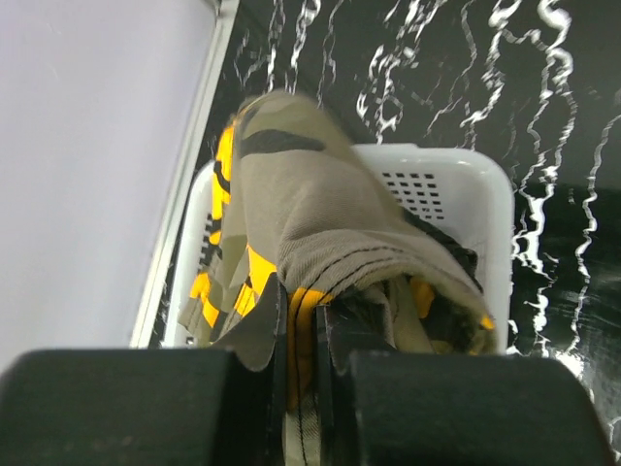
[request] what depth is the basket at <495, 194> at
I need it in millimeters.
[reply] 233
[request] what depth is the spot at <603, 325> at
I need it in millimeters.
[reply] 282
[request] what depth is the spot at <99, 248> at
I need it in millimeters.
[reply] 499
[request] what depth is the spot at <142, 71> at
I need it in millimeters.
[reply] 496
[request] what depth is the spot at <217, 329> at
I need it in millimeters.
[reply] 305
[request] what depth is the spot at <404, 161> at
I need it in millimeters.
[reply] 264
